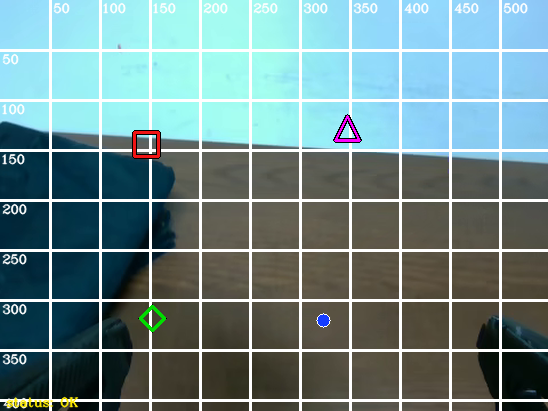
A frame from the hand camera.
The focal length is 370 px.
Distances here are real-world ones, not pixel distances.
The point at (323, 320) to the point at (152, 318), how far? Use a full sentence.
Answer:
The segment joining the point at (323, 320) and the point at (152, 318) has a length of 20.4 cm.
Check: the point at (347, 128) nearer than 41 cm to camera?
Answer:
no
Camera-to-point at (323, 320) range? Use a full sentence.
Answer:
The point at (323, 320) appears at a camera distance of 45.8 cm.
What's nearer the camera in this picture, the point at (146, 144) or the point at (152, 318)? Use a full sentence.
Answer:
Comparing the point at (146, 144) with the point at (152, 318), the nearer to the camera is the point at (152, 318).
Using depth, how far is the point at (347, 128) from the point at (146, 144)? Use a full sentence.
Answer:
Going straight from the point at (347, 128) to the point at (146, 144) covers 38.6 cm.
